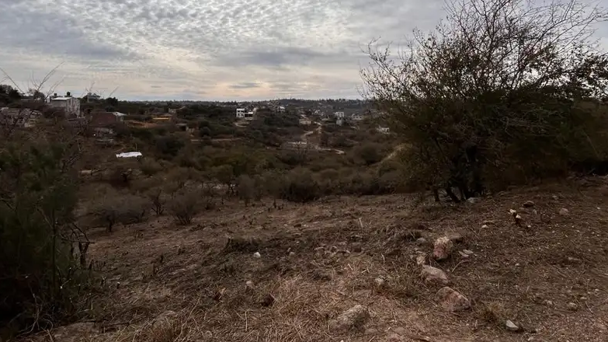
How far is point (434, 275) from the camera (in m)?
3.81
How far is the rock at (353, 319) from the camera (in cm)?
314.8
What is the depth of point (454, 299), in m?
3.38
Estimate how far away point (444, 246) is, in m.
4.26
